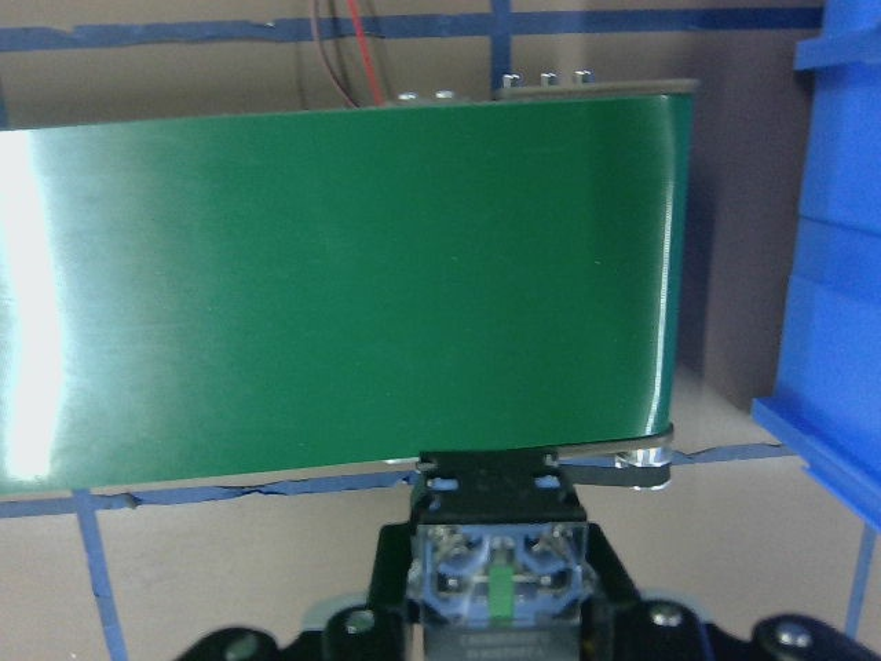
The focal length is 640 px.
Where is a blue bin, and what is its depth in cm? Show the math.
Position in the image: (823, 406)
Opposite edges: (816, 39), (816, 478)
Size in the image = 478 - 39 = 439 px
True size ≈ 21.1 cm
Depth = focal length · true size / size in the image = 640 · 21.1 / 439 = 30.8 cm
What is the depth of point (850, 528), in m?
0.41
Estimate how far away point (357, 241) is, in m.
0.26
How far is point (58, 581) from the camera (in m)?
0.37
